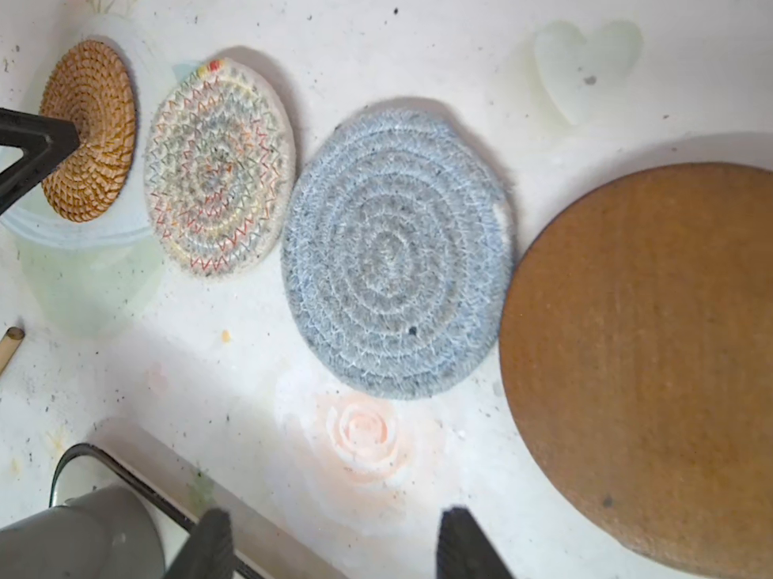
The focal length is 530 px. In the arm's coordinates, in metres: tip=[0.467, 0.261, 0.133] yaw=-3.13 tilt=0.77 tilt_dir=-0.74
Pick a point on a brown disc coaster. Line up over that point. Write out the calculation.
Brown disc coaster: at (729, 375)
Going straight down, the gripper lands at: (509, 400)
Error right in the picture ≈ 0.061 m
Error up in the picture ≈ 0.015 m
Picture right, in the arm's axes = (cos(yaw), sin(yaw)) = (cos(-3.13), sin(-3.13)) = (-1.000, -0.012)
Picture up, in the arm's axes = (-sin(yaw), cos(yaw)) = (0.012, -1.000)
Move = error right · picture right + error up · picture up = 0.061 · (-1.000, -0.012) + 0.015 · (0.012, -1.000) = (-0.061, -0.016) m
Target = tip + move = (0.467, 0.261) + (-0.061, -0.016) = (0.406, 0.245) m
Length of the move = √((-0.061)² + (-0.016)²) = 0.063 m
Lined up to begin with (within 0.02 m)? 0.063 ≥ 0.02, so no
